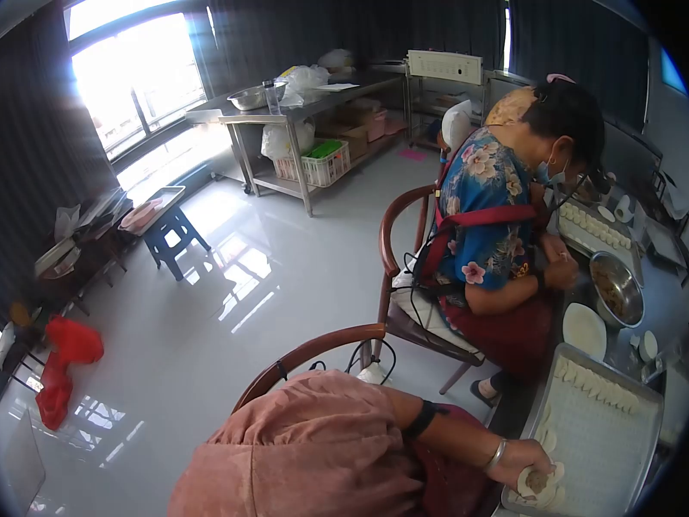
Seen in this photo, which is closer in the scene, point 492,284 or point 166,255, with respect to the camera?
point 492,284

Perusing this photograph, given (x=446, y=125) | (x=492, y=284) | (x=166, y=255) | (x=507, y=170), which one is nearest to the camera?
(x=507, y=170)

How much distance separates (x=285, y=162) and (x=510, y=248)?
5.484 feet

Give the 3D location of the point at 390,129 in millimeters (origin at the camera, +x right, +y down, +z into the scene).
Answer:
(495, -1299, 2450)

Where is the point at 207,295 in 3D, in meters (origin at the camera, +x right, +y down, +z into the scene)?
(-0.978, 0.268, 1.717)

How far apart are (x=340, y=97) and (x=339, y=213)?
44.15 inches

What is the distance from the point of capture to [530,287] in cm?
52.2

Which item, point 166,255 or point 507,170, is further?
point 166,255

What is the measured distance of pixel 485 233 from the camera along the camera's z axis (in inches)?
18.37

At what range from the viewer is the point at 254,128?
1671mm

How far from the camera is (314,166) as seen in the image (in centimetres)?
169.0

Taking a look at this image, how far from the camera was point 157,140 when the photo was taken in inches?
71.27

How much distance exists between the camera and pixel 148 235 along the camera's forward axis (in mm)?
1461

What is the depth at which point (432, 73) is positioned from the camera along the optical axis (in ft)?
5.817

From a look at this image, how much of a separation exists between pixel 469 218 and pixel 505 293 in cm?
19.6

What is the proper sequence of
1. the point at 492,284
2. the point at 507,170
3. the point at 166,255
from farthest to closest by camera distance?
the point at 166,255
the point at 492,284
the point at 507,170

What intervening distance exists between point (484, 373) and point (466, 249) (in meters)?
0.918

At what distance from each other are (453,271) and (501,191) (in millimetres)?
242

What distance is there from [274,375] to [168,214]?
1.450 metres

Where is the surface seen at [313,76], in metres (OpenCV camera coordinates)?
(-0.215, -1.448, 1.749)

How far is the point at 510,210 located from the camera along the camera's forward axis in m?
0.408

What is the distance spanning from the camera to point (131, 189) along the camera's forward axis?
265.0 cm
